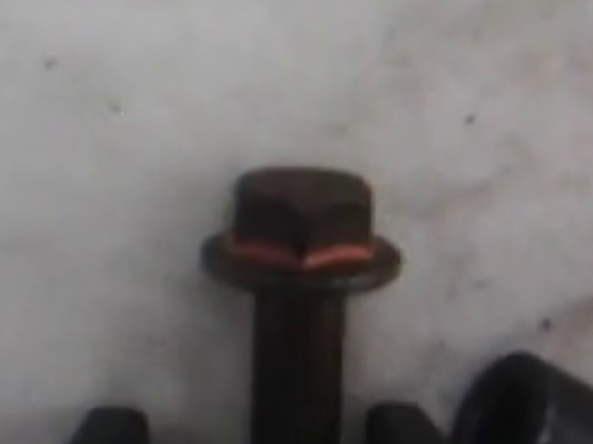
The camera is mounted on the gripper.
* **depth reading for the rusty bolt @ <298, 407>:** 0.114 meters
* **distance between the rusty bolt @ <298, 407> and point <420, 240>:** 0.024 meters
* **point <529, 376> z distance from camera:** 0.121 meters
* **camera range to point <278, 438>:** 0.115 meters
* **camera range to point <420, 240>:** 0.123 meters
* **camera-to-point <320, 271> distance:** 0.105 meters
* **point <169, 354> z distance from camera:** 0.120 meters
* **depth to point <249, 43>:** 0.115 meters
